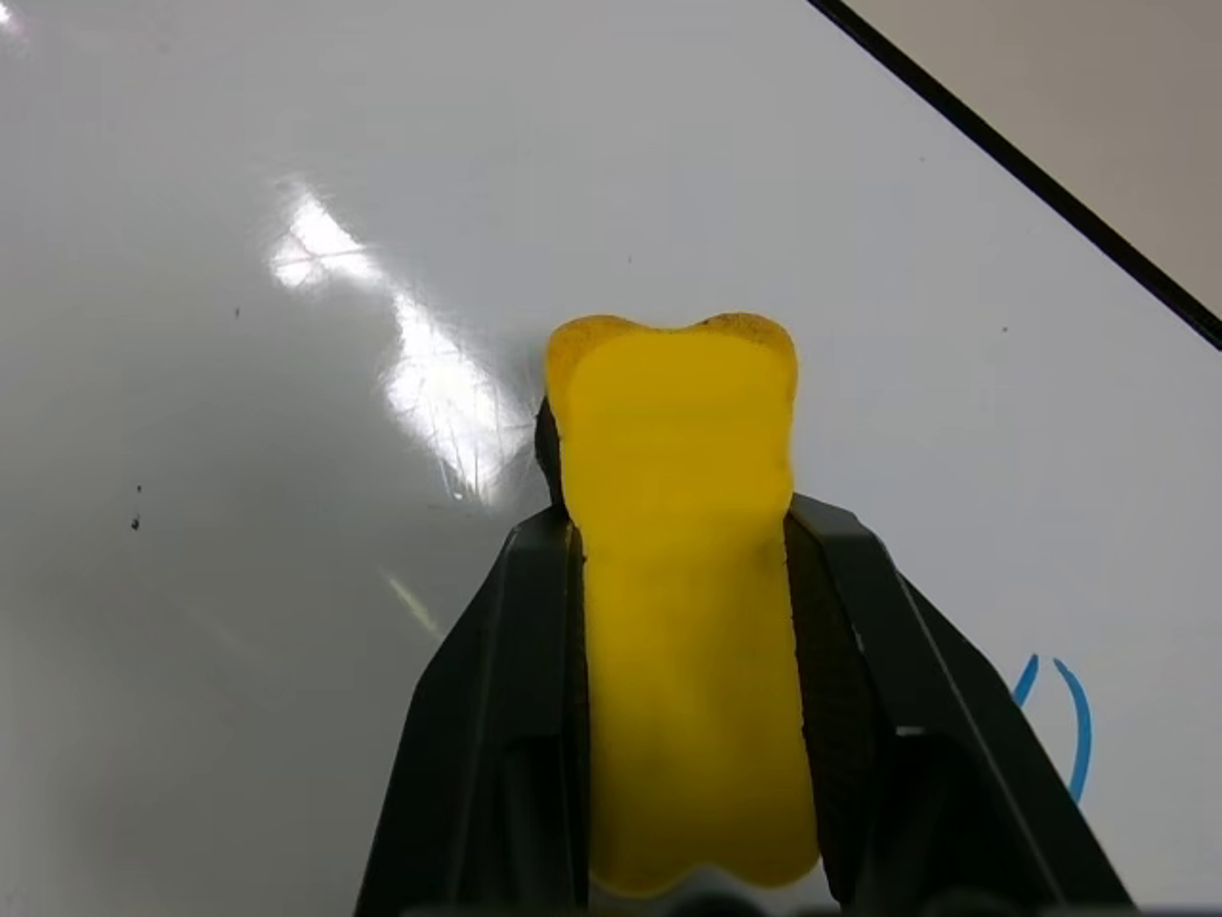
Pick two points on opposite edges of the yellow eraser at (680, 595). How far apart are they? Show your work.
True size ≈ 6.4 cm
Edge pixels: (669, 331), (692, 868)
Size in the image = √((692 - 669)² + (868 - 331)²) = 537 px
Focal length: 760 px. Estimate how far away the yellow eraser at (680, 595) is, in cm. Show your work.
Distance = focal length × true size / size in the image = 760 × 6.4 / 537 = 9.1 cm
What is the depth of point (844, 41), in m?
0.145
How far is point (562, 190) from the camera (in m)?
0.130
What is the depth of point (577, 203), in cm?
12.9
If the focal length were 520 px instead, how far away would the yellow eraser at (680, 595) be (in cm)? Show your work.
Distance = focal length × true size / size in the image = 520 × 6.4 / 537 = 6.2 cm
